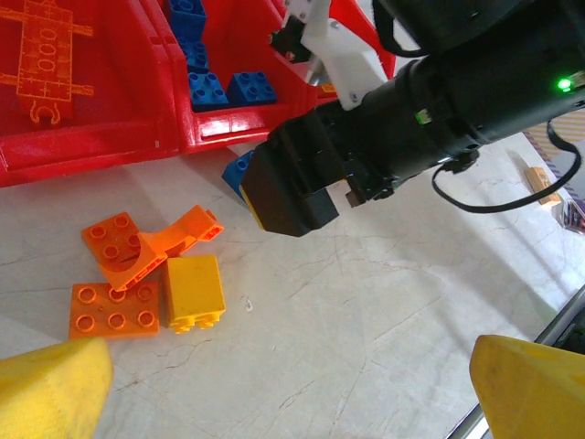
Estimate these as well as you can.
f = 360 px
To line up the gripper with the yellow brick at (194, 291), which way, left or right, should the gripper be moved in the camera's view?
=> Left.
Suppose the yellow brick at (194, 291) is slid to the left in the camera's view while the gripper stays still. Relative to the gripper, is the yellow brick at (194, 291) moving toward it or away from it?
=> Away from it.
